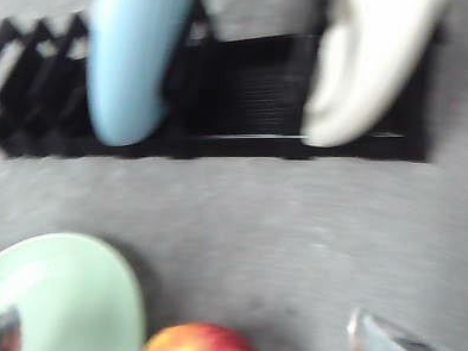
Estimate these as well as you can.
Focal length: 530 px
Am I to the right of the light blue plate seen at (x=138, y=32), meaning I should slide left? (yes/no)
yes

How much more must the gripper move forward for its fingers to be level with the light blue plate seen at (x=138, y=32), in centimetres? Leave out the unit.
22.3

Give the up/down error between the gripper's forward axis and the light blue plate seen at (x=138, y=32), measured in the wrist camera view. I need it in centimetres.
up by 6.1

